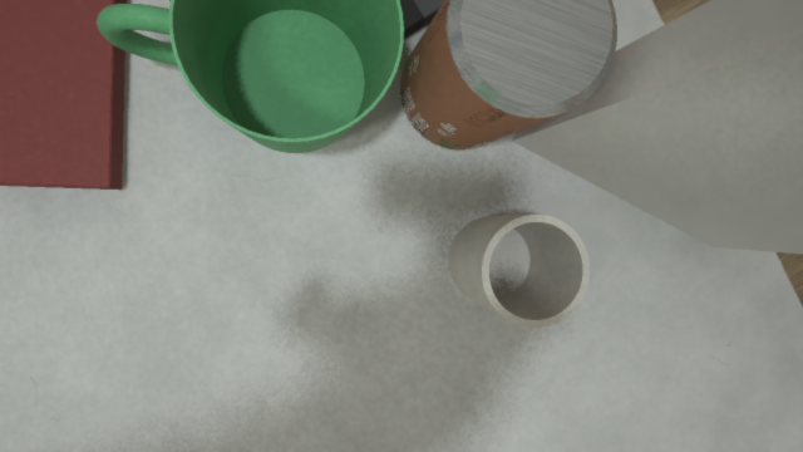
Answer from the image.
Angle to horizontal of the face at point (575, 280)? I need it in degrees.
89°
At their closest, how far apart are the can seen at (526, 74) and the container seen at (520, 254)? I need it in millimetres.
37 mm
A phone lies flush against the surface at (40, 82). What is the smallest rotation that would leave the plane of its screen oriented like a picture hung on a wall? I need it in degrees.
90°
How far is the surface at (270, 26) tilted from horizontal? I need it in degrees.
0°
